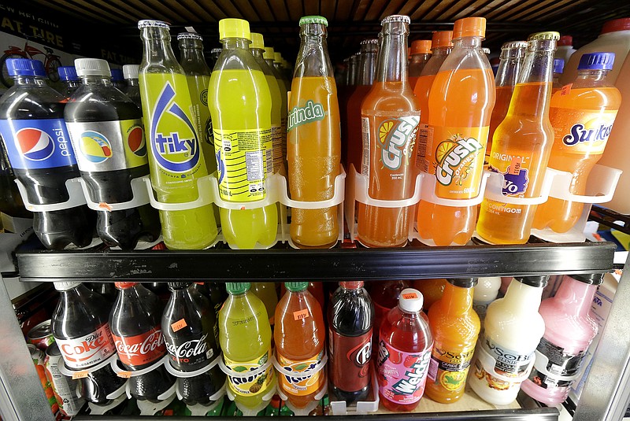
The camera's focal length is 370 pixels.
Input: What would you say the width of the soda bottle at (x=388, y=141) is? Roughly is fine. Don't use digits.
Output: fifty-three millimetres
Input: Compare the real-world size of the pepsi bottle at (x=109, y=153) and the soda bottle at (x=388, y=141). Which is larger?
Output: the soda bottle
Input: Quick one: is the pink milk bottle at (x=563, y=339) under 29 millimetres wide?
Output: no
Input: The yellow-green soda bottle at (x=242, y=137) or the pink milk bottle at (x=563, y=339) bigger?
Output: the yellow-green soda bottle
Input: Not the length, the width: how wide is the yellow-green soda bottle at (x=242, y=137)? Roughly is fine. Don't use digits.
Output: fifty-six millimetres
